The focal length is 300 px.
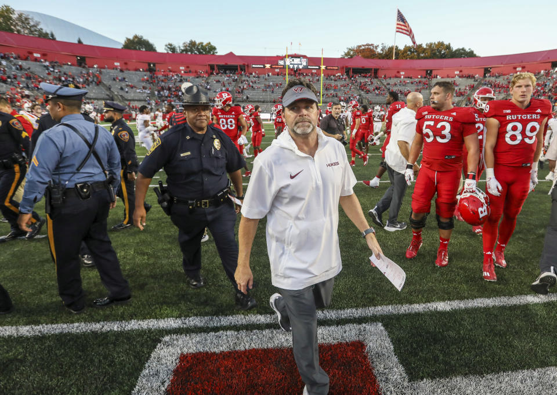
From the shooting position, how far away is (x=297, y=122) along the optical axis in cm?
193

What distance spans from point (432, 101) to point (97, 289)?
195 inches

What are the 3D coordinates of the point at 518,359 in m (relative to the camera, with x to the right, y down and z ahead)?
(2.05, 1.39, 2.58)

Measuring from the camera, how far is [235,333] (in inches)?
117

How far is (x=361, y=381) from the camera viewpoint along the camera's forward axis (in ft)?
7.91

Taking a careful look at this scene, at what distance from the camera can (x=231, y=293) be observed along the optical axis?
3.72m

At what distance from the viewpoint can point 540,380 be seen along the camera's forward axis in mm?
2383

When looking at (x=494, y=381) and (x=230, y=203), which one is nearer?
(x=494, y=381)

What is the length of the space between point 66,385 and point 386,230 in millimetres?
5088

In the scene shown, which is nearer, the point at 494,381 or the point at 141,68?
the point at 494,381

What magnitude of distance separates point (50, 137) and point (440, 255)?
490 centimetres

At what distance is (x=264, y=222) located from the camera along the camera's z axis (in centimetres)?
631

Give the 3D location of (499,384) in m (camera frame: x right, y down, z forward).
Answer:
(1.72, 1.46, 2.36)

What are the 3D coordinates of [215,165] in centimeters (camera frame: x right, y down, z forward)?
(-69, -35, 330)

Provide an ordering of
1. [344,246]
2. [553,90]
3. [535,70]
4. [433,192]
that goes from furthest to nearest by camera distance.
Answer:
[535,70]
[553,90]
[344,246]
[433,192]

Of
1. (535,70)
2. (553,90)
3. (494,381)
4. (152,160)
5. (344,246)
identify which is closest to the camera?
(494,381)

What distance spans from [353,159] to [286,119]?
1065 centimetres

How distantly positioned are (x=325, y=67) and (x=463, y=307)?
60842mm

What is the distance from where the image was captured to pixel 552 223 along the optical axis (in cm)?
348

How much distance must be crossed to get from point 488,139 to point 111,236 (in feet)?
20.3

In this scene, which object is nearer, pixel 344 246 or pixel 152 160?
pixel 152 160

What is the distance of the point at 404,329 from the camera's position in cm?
297

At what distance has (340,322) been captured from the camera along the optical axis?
312cm
